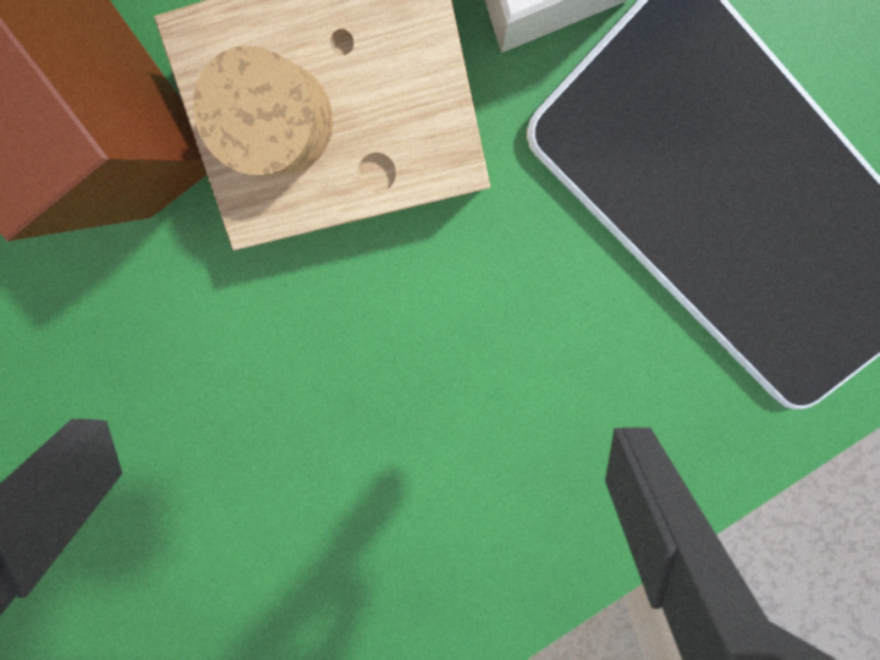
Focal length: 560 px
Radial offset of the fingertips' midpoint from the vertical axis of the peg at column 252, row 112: 8cm
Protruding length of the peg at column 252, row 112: 2cm
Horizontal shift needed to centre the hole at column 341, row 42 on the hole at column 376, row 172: 4cm
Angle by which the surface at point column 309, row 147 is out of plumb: 1 deg
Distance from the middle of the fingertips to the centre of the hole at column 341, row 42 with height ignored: 10cm
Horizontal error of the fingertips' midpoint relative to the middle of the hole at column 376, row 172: 6cm
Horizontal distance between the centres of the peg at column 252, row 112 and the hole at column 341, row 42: 3cm
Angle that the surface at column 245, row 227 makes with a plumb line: 90 deg
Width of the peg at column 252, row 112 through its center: 3cm
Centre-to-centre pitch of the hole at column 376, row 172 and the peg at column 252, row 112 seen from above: 3cm
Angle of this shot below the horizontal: 73 deg
